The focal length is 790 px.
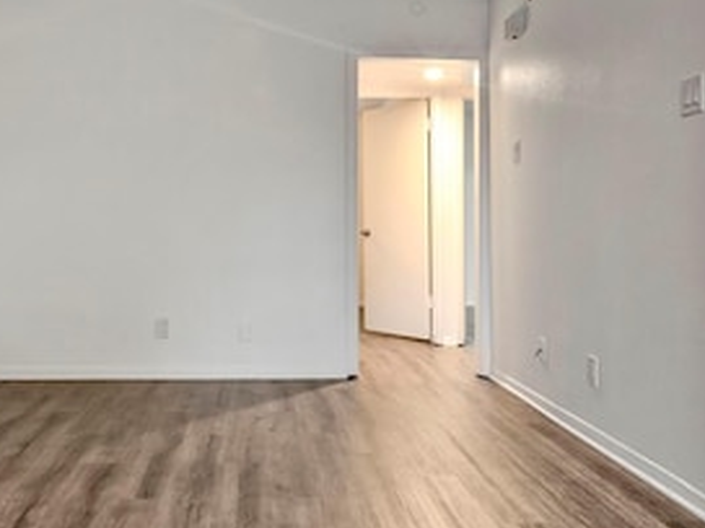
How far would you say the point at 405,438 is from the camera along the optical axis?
375 cm

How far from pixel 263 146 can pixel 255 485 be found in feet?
8.82

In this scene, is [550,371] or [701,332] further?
[550,371]

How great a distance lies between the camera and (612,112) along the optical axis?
342 centimetres

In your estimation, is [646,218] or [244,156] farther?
[244,156]

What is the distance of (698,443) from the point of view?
2804mm

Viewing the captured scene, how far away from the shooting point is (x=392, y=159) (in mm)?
7327

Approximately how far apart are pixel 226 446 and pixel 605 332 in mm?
1728

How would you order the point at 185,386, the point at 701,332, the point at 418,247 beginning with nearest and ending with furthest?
the point at 701,332 → the point at 185,386 → the point at 418,247

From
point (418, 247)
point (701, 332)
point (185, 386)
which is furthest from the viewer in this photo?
point (418, 247)

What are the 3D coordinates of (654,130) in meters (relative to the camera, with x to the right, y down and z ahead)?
(1.13, -0.51, 3.07)

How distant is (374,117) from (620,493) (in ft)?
16.8

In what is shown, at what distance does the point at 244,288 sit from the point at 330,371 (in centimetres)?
78

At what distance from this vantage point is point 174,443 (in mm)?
3556

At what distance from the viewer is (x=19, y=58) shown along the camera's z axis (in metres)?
4.90

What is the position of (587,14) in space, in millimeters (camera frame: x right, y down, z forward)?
(1065, -1153, 3647)

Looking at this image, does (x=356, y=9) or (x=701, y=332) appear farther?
(x=356, y=9)

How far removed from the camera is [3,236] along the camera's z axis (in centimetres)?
496

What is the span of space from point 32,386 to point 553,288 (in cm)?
313

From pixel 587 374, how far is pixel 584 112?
1.20 metres

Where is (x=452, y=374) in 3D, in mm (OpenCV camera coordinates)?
(658, 731, 5466)

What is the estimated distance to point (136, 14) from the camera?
16.3ft

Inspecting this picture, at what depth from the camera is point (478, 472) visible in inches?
127
